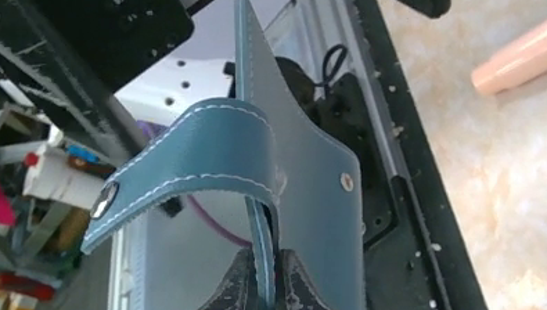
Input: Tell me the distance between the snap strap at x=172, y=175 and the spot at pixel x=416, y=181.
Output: roughly 43.2 centimeters
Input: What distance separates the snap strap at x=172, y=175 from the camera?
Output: I'd estimate 11.5 centimeters.
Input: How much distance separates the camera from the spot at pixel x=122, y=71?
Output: Roughly 21.2 centimeters.
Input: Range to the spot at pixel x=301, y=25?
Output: Depth: 76.9 centimeters.
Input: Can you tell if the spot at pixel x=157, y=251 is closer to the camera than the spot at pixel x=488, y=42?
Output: No.
